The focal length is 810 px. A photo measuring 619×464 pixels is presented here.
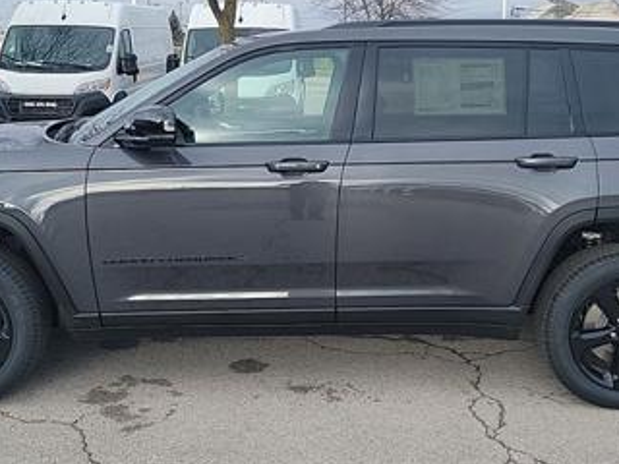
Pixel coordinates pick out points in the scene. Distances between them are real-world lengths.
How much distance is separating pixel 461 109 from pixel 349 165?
1.97ft

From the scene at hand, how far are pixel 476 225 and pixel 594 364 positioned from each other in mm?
904

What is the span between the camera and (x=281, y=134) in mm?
3719

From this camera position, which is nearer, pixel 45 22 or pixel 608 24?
pixel 608 24

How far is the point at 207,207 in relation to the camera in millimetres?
3628

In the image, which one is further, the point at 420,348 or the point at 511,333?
the point at 420,348

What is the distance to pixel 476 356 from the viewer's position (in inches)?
177

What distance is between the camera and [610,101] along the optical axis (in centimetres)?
373

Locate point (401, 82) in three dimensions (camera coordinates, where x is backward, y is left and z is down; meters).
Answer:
(-3.72, -0.43, -0.70)

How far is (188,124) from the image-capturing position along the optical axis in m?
3.72

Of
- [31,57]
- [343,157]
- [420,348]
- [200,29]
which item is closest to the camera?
[343,157]

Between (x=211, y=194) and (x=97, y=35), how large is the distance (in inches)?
410

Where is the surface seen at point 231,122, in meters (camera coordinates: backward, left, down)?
(-3.74, 0.36, -0.51)

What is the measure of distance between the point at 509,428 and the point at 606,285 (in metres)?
0.80

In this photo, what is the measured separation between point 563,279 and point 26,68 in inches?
424

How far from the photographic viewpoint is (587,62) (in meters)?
3.77

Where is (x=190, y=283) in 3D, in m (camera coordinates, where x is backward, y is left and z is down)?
(-3.72, 0.54, 0.23)

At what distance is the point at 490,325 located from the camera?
3.80 meters

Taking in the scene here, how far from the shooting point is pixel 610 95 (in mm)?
3742

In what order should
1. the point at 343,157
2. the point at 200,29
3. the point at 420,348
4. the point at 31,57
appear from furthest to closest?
the point at 200,29
the point at 31,57
the point at 420,348
the point at 343,157

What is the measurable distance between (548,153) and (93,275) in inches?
84.1

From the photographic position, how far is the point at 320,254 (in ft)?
12.1

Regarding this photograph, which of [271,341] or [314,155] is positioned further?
[271,341]
